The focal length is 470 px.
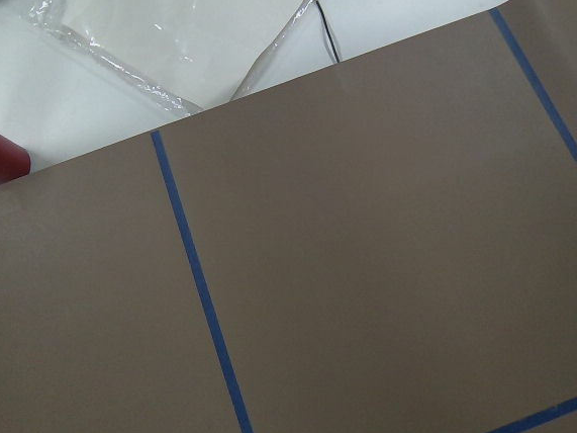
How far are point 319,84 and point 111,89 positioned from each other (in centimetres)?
30.8

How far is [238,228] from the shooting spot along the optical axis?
0.484m

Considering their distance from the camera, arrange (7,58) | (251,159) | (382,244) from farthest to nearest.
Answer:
(7,58) → (251,159) → (382,244)

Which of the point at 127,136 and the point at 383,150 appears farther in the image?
the point at 127,136

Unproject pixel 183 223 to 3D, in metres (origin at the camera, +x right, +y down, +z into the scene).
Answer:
(-0.109, 0.007, 0.490)

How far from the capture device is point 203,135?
20.16 inches

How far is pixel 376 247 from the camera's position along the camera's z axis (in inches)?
18.37

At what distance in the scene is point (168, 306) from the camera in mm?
471

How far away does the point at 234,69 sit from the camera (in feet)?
2.083

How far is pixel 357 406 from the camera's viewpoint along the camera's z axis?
43.3 centimetres

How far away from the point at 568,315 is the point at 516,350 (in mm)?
60

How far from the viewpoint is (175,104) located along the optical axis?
63.2cm

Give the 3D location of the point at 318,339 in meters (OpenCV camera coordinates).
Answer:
(0.029, 0.117, 0.451)

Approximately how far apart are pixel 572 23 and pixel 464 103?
0.157 metres

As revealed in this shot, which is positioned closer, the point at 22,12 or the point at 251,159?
the point at 251,159

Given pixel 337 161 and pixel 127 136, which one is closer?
pixel 337 161

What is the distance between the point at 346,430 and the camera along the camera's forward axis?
0.429m

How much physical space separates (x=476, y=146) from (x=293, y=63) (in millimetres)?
278

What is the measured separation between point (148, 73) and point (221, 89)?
0.109 m

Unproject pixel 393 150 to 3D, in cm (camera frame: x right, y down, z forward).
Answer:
(11.0, -7.0, 49.0)

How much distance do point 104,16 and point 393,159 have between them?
1.565 ft

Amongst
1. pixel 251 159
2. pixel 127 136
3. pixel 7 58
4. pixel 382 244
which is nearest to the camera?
pixel 382 244

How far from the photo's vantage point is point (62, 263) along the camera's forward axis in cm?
49.1
